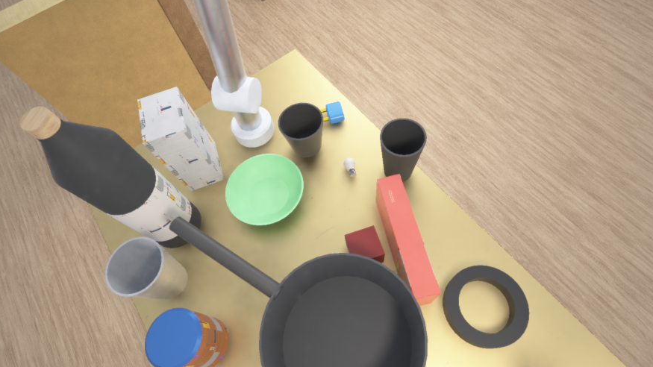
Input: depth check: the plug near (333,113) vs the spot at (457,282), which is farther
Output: The plug near (333,113)
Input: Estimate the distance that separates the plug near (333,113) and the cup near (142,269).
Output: Around 42.6 cm
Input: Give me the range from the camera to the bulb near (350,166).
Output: Around 64.3 cm
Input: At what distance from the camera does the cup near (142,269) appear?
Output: Around 57.5 cm
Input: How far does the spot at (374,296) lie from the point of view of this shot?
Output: Around 55.4 cm
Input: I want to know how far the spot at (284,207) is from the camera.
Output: Around 63.2 cm
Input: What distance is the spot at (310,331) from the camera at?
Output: Around 54.0 cm
